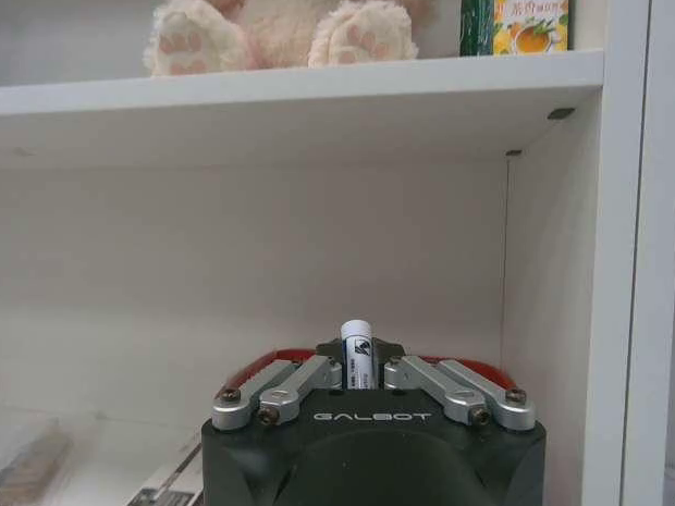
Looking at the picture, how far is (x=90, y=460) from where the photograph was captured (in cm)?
45.7

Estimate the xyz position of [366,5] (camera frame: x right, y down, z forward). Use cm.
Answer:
(1.8, -15.5, 26.6)

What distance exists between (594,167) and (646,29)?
2.66 inches

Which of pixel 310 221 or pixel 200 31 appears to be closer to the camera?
pixel 200 31

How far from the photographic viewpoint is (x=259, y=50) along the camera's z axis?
0.343m

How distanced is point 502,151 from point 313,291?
24.8 centimetres

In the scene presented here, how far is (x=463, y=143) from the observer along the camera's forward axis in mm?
357

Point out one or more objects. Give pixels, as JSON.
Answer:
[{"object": "pen", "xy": [356, 341]}]

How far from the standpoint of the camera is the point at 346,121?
0.290 meters

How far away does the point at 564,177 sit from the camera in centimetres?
26.7

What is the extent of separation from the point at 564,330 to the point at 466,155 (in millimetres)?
207

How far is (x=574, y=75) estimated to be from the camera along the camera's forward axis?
213mm

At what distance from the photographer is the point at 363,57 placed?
0.272 meters

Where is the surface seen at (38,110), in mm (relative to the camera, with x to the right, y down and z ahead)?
(-193, -92, 273)

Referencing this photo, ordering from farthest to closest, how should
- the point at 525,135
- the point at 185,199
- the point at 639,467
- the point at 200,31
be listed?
the point at 185,199 → the point at 525,135 → the point at 200,31 → the point at 639,467

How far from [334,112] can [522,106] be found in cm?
11.2

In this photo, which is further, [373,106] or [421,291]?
[421,291]

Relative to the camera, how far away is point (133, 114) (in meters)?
0.277
